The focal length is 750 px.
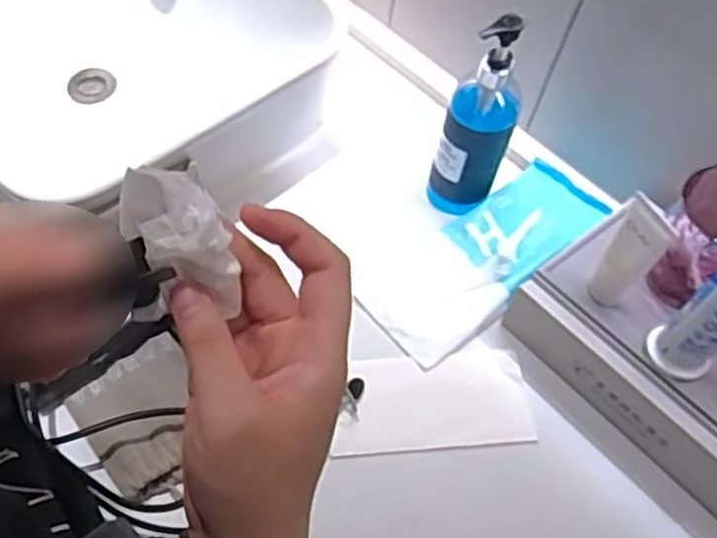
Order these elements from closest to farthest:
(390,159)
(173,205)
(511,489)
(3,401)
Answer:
(173,205) → (3,401) → (511,489) → (390,159)

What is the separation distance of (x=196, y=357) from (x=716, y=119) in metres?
0.564

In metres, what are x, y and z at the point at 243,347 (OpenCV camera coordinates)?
(-0.049, 0.033, 0.310)

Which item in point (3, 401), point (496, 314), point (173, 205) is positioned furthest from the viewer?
point (496, 314)

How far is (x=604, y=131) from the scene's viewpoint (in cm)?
77.4

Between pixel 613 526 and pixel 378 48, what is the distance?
21.07 inches

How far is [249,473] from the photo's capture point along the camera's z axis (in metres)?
0.266

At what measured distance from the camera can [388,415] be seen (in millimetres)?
662

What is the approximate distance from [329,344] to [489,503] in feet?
1.303

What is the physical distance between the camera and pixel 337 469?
2.060 feet

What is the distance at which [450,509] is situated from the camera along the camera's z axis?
2.064ft

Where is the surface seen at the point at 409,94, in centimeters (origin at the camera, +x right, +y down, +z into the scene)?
(4.8, -18.1, 83.8)

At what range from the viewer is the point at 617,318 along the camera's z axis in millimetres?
663

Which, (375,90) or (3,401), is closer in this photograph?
(3,401)

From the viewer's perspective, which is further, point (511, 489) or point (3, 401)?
point (511, 489)

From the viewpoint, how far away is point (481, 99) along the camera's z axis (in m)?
0.706

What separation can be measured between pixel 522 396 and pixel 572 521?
11.1cm

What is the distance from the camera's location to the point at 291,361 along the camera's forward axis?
29.2cm

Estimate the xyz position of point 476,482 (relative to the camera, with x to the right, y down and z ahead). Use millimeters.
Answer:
(97, 180, 641)

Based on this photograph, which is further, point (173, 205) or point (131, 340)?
point (131, 340)

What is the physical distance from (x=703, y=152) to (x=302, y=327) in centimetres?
53.3

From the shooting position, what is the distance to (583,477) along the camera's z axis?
64.5 centimetres

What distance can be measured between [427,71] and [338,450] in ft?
1.411
